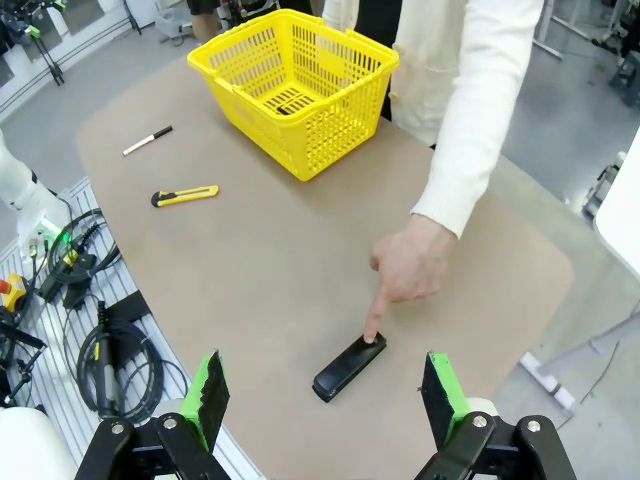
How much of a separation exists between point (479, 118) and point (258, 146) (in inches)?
17.78

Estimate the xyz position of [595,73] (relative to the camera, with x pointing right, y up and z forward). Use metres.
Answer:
(2.381, 1.523, 2.222)

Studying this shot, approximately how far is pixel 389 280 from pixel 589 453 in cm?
147.9

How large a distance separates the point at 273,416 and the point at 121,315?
0.453m

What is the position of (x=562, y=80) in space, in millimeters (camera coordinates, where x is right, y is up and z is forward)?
(1877, 1310, 2157)

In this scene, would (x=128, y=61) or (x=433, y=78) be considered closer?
(x=433, y=78)

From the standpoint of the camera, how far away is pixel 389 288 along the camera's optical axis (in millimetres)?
432

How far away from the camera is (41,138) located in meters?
2.421

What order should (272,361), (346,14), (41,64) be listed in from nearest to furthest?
(272,361) → (346,14) → (41,64)

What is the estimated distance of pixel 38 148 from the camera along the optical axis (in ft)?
7.741

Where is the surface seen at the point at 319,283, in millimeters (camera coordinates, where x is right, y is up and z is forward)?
(-1, -53, 563)

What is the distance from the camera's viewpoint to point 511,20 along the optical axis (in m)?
0.401

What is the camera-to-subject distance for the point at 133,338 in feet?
2.233

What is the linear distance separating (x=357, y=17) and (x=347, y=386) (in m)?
0.737

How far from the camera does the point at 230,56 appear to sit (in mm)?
690

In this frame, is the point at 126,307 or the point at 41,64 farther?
the point at 41,64

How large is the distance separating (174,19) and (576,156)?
352.8 cm

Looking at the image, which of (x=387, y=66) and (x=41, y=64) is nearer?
(x=387, y=66)

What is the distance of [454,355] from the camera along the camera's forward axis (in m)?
0.487

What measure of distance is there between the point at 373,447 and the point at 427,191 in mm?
347

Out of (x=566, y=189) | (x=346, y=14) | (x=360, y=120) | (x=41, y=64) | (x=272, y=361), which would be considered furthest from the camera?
(x=41, y=64)

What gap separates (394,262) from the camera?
0.432m

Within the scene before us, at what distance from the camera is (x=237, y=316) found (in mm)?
550
